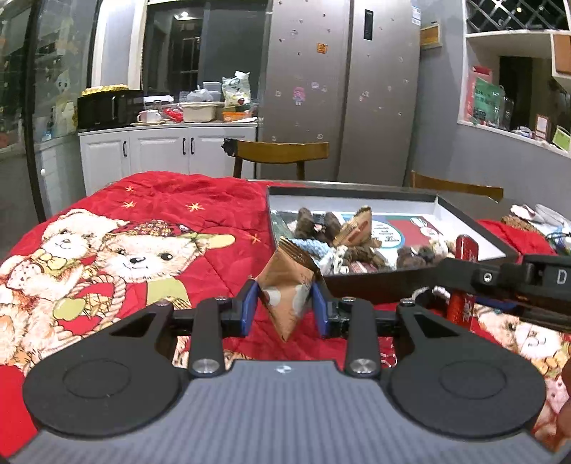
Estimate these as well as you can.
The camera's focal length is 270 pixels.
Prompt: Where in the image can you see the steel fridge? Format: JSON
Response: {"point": [339, 89]}

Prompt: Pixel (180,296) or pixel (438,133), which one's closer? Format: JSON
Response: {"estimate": "pixel (180,296)"}

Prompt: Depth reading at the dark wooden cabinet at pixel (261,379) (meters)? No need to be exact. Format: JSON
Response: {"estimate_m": null}

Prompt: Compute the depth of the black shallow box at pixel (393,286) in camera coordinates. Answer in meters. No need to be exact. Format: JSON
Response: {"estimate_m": 0.2}

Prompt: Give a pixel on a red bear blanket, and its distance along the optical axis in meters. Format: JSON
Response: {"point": [150, 214], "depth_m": 0.4}

